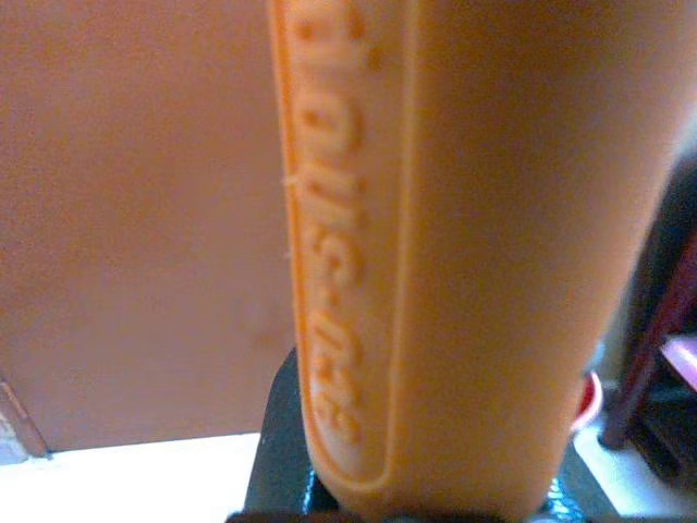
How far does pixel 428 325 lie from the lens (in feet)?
0.18

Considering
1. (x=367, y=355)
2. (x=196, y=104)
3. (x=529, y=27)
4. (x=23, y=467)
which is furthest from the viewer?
(x=23, y=467)

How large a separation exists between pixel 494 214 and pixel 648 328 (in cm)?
95.1

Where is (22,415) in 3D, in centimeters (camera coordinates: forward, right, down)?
(89.1, -67.6, 32.3)

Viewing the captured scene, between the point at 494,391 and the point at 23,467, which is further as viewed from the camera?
the point at 23,467

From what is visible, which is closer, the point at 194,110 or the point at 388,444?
the point at 388,444

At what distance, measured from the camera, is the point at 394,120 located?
4.7 centimetres

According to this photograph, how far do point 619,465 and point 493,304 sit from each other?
3.599ft

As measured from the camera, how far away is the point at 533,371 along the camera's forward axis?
0.06 m

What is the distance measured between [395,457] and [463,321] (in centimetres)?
2.4

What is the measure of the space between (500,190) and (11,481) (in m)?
1.25

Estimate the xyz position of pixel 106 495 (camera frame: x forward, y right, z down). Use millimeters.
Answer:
(893, -506, 487)

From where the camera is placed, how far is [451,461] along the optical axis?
6.2cm

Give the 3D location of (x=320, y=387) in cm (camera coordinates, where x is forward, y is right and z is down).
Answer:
(6.8, -0.5, 2.0)

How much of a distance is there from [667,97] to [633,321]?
38.76 inches

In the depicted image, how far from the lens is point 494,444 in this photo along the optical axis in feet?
0.20

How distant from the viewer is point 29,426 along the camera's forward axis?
0.91 metres

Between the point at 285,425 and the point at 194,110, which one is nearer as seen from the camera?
the point at 285,425

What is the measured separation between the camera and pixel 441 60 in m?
0.04

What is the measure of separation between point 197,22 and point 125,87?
0.14 m

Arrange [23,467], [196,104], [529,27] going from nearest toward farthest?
[529,27], [196,104], [23,467]

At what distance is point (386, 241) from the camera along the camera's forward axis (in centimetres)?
5.3

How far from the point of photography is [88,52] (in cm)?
57.5
